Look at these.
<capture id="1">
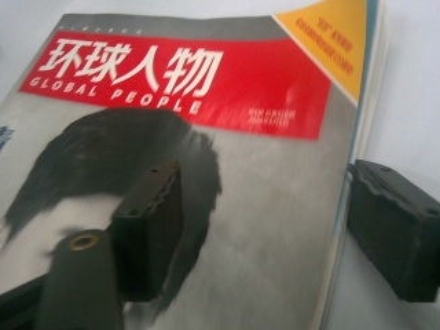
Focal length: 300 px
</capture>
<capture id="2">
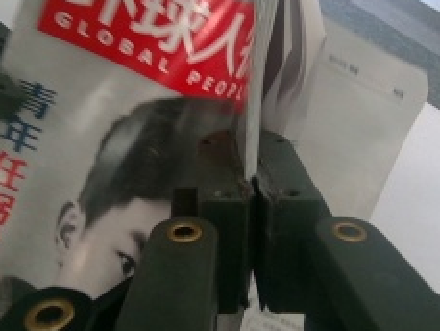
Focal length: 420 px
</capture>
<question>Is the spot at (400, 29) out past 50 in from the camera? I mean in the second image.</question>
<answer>Yes</answer>
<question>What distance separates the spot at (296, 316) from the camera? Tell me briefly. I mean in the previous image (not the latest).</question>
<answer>Roughly 3.8 in from the viewpoint.</answer>
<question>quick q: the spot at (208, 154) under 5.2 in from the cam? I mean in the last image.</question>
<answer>Yes</answer>
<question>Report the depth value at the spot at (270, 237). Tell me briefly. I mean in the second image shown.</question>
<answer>I'd estimate 3.1 in.</answer>
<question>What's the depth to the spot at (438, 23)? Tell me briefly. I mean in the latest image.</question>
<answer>About 65.4 in from the camera.</answer>
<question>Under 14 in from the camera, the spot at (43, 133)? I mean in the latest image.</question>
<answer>Yes</answer>
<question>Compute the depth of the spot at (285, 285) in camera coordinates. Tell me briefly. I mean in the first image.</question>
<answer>Maybe 4.0 in.</answer>
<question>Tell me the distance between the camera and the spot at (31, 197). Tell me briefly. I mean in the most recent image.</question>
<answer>The depth is 6.8 in.</answer>
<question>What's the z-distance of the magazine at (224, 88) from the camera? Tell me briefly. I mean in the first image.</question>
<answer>Depth: 5.7 in.</answer>
